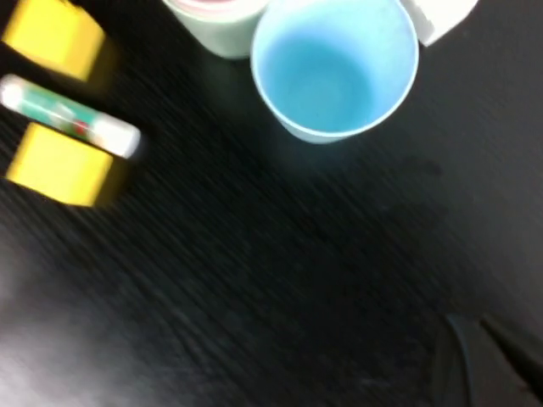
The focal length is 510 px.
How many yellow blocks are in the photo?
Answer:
There are two yellow blocks.
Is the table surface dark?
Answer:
Yes, it's dark.
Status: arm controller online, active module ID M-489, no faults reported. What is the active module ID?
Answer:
M-489
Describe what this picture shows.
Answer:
A dark tabletop seen from above holds a few cups, some small blocks and a glue-stick-like tube, with part of a dark gripper at the lower right.
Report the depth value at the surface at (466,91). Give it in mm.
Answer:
324 mm
